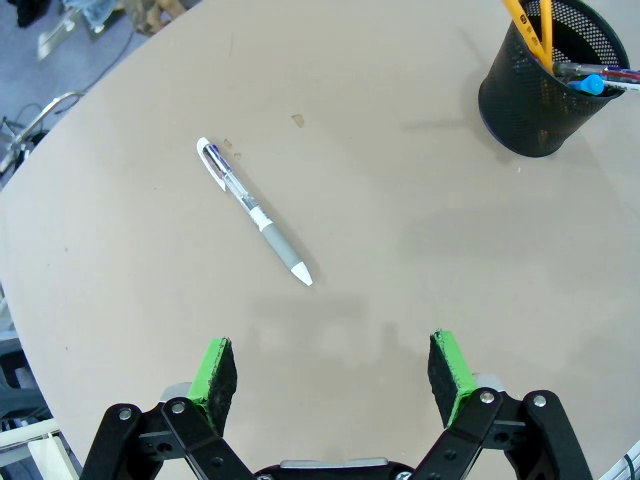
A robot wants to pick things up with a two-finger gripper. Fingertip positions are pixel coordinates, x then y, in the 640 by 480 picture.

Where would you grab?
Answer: [[235, 219], [268, 191]]

